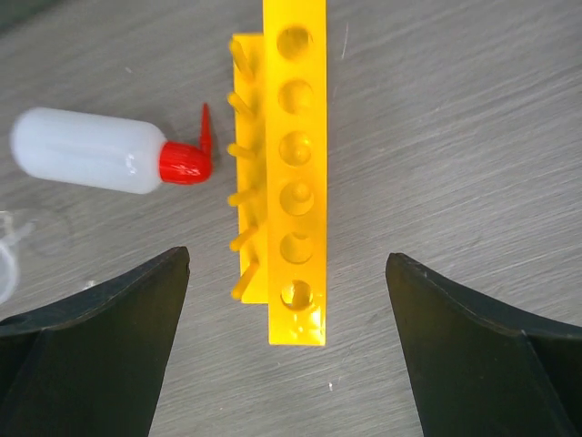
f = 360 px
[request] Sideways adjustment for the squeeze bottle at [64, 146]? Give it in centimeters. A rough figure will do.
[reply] Roughly 17 centimeters left.
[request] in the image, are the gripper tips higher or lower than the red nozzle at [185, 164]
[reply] The gripper tips are lower in the image.
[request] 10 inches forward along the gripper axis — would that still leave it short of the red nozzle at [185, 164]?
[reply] No
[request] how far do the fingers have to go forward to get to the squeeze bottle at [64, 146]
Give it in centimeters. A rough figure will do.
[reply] 13 centimeters from the fingertips.
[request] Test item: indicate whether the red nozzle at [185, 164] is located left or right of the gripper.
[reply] Going by the photo, left.
